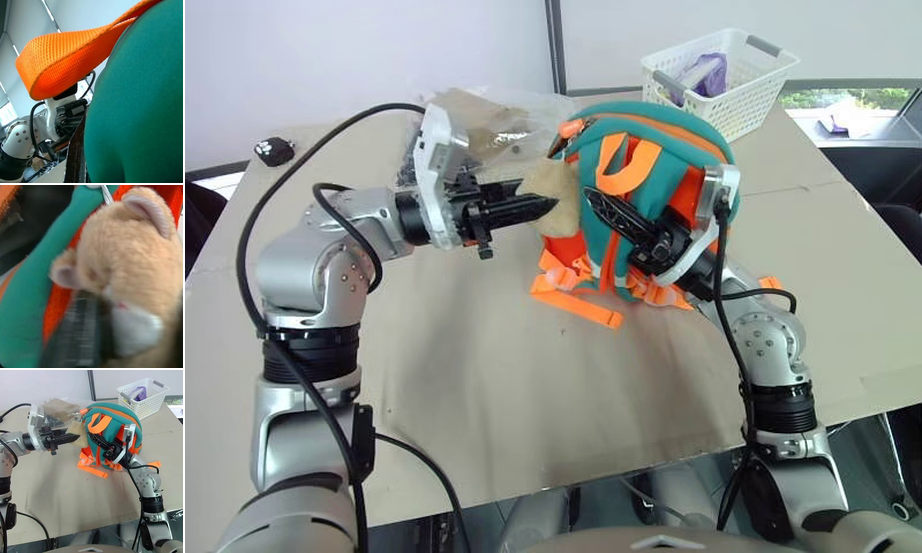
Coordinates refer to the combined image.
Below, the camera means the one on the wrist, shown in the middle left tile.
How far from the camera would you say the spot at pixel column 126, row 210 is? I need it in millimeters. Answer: ~74 mm
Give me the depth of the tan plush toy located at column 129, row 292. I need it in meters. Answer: ~0.067 m
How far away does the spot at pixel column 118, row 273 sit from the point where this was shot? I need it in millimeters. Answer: ~69 mm
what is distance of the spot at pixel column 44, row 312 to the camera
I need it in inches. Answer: ~4.2 in
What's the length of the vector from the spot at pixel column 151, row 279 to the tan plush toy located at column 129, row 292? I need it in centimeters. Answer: ~0.7 cm
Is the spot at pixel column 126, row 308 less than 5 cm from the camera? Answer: no
